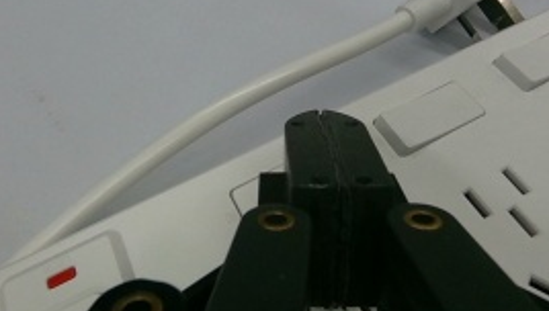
(1) Looking at this photo, what's the depth of pixel (117, 37), in centimeters?
Solution: 18.5 cm
(2) Measure how far pixel (197, 211) and pixel (492, 156) are from each other. (in centimeters)
Solution: 7.8 cm
(3) Depth reading at pixel (107, 74), in centimeters?
Solution: 17.5 cm
(4) Between pixel (105, 29) and pixel (492, 156), which is further from where the shot was taken?
Solution: Pixel (105, 29)
(5) Need depth of pixel (197, 211) from the camera. (in centimeters)
Solution: 11.4 cm
